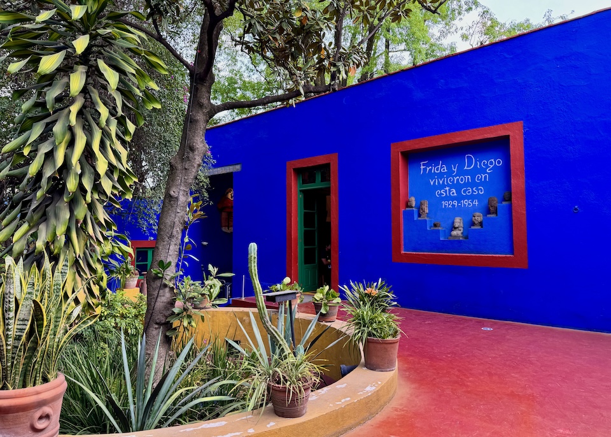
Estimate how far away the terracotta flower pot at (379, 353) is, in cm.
304.5
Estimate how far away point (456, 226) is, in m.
6.053
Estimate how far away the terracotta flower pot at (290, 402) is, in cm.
219.1
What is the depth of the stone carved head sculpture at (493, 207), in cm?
573.8
